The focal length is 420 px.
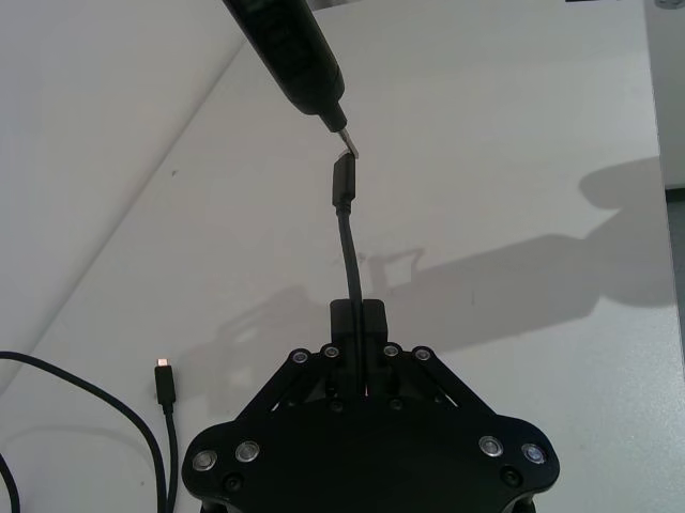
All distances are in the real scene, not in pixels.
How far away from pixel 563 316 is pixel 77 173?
444 mm

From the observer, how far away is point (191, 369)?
0.29 m

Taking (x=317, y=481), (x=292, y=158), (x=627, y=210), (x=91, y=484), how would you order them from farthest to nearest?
(x=292, y=158) → (x=627, y=210) → (x=91, y=484) → (x=317, y=481)

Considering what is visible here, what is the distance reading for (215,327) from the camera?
30.8 cm

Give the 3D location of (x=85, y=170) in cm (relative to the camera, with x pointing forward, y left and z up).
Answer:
(42.0, 25.8, 8.9)

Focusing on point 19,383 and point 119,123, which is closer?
point 19,383

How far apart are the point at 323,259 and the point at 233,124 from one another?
264mm

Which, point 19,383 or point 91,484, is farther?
point 19,383

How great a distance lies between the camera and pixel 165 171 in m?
0.47

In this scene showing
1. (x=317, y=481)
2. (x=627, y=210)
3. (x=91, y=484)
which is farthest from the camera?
(x=627, y=210)

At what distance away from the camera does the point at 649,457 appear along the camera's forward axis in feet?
0.68

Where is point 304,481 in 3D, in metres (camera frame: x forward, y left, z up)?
(0.095, 0.008, -0.051)

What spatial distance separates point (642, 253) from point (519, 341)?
0.371 feet

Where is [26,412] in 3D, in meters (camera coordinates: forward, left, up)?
(0.295, 0.223, -0.109)

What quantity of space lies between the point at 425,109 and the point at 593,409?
1.091ft

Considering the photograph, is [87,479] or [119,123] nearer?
[87,479]

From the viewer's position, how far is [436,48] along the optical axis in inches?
21.16

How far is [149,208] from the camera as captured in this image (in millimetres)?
426

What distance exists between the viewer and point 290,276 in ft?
1.07

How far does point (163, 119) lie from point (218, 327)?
0.34m

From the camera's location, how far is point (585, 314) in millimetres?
262

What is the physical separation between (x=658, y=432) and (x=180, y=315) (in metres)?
0.31

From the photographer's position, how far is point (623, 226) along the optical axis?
0.30 m
